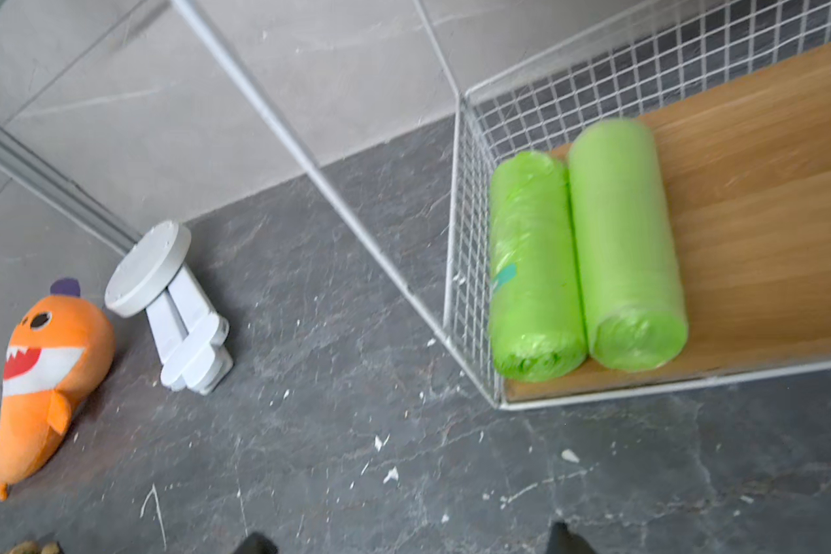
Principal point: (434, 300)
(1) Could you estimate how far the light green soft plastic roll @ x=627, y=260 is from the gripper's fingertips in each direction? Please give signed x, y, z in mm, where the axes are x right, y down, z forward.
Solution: 97, -68, 111
